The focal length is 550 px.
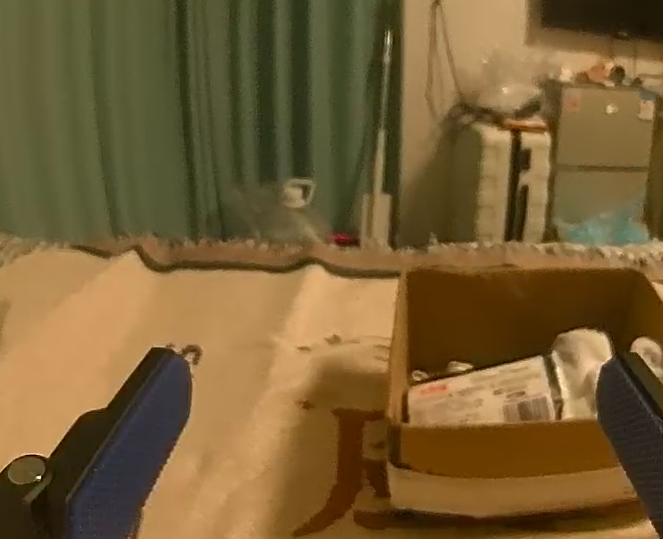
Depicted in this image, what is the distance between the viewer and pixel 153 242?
2.356ft

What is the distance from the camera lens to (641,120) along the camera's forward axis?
1730 mm

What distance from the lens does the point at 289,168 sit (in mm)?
2329

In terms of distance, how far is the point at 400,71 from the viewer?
210.4cm

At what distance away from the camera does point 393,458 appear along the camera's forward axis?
32.4cm

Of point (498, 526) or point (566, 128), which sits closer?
point (498, 526)

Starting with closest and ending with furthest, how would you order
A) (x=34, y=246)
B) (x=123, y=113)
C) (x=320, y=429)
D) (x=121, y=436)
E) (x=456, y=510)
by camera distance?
(x=121, y=436)
(x=456, y=510)
(x=320, y=429)
(x=34, y=246)
(x=123, y=113)

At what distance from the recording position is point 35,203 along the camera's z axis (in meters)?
1.227

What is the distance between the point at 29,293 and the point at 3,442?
0.227 m

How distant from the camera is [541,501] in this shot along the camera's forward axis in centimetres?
32.4

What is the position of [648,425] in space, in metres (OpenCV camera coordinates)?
(0.060, 0.032, 0.091)

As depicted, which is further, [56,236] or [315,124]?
[315,124]

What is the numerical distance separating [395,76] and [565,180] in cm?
80.1

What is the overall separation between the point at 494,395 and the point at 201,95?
6.815 ft

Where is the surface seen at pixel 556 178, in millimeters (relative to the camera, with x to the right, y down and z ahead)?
(787, -312, 1807)

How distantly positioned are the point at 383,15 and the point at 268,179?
2.778 feet

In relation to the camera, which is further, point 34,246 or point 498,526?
point 34,246

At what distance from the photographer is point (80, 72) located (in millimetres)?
1372

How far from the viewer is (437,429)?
0.993ft

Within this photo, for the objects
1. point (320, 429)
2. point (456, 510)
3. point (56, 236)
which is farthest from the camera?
point (56, 236)

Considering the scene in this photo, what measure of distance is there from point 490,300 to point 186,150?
6.656 feet

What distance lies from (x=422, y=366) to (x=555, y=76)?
1662 millimetres

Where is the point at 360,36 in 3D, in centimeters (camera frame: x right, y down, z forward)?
(10.6, -94.4, 210.2)
